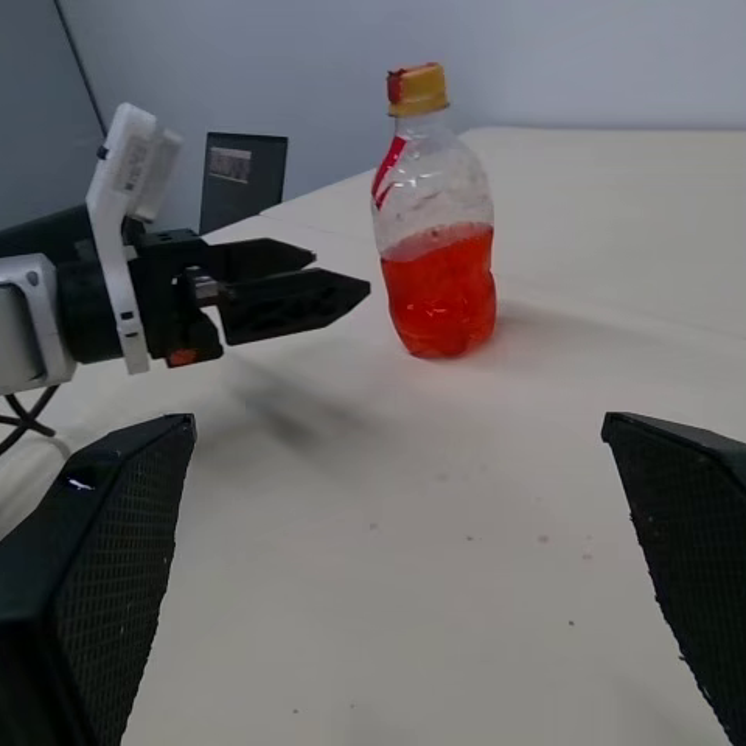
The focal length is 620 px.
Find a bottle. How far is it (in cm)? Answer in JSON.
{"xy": [435, 232], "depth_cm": 32.2}
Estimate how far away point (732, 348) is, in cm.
31.7
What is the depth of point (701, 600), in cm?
7.7
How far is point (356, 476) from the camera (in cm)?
30.5
